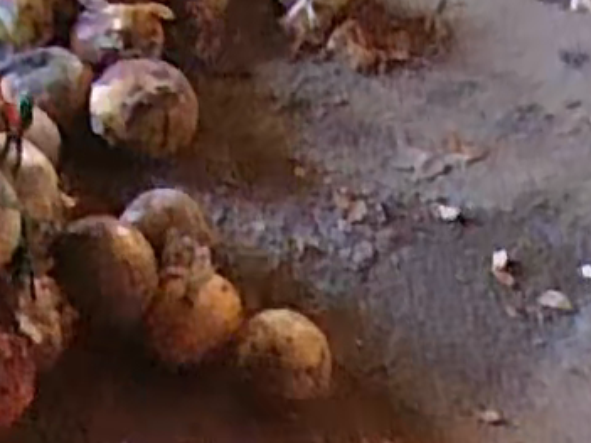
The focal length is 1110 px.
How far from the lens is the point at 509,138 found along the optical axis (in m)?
1.114

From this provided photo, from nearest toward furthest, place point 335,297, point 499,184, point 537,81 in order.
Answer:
1. point 335,297
2. point 499,184
3. point 537,81

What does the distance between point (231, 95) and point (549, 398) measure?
1.394 ft

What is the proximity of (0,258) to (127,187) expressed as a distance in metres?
0.304

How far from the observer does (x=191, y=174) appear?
1.006m

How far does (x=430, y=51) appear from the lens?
1198 mm

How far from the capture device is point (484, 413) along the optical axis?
0.875 metres

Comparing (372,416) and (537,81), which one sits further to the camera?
(537,81)

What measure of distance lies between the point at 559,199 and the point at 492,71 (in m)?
0.197

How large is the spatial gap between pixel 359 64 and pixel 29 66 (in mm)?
341

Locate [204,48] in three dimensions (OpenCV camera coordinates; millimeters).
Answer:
(-94, -180, 1155)

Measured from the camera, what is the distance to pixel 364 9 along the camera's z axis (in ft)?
3.942

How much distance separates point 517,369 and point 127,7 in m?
0.510

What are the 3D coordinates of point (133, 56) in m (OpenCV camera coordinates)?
(-0.156, -0.160, 1.071)

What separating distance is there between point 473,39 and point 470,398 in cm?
46.5

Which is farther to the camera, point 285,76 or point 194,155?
point 285,76

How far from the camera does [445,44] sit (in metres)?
1.202

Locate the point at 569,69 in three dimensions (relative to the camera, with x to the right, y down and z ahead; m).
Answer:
(0.283, -0.157, 1.182)

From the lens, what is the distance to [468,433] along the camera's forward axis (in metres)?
0.861

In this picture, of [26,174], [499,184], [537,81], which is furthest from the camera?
[537,81]

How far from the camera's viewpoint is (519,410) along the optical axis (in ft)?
2.879

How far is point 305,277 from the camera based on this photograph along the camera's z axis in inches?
37.62

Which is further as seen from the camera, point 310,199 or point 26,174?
point 310,199
